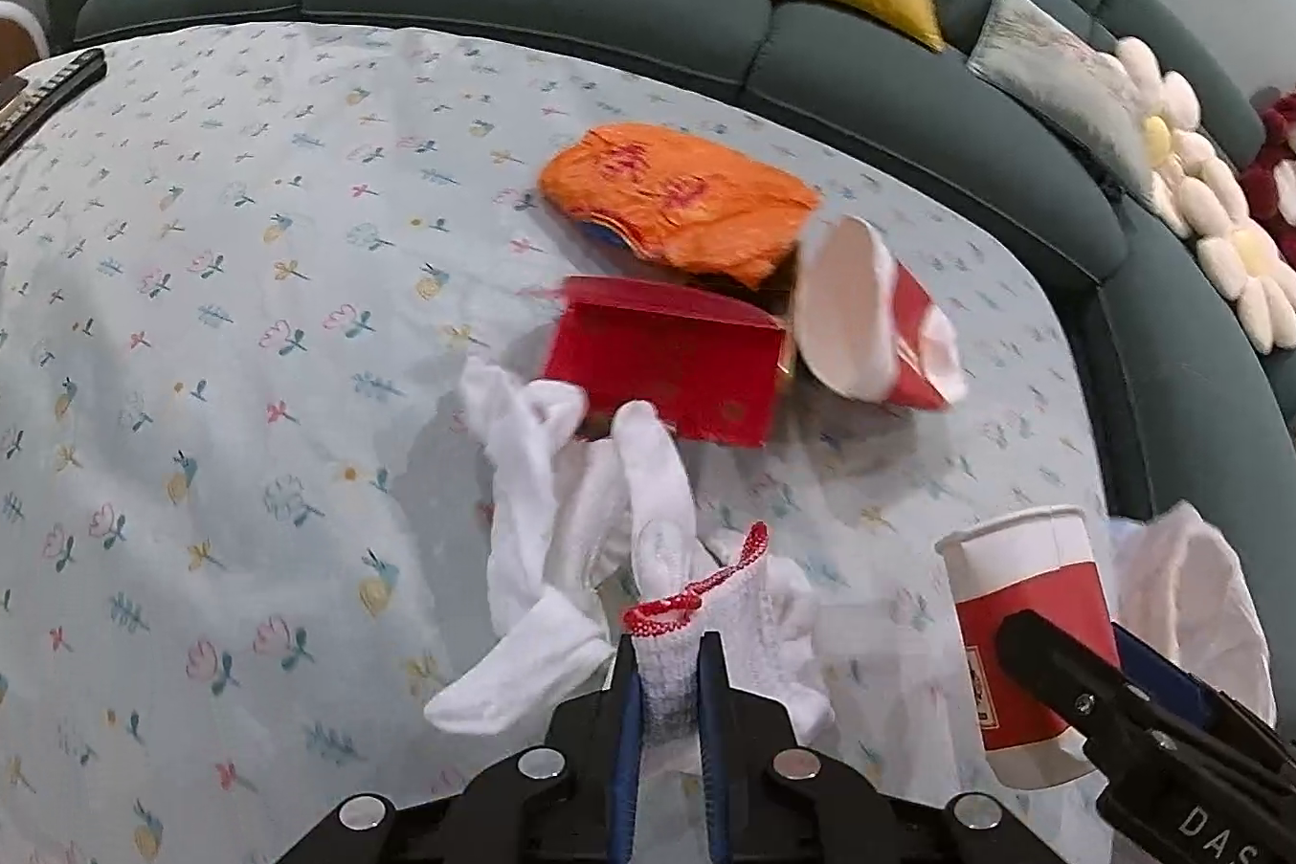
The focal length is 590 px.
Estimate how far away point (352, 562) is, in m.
0.183
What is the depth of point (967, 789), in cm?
21.4
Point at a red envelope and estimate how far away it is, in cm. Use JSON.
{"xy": [706, 357], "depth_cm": 20.9}
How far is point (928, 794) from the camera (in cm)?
20.9
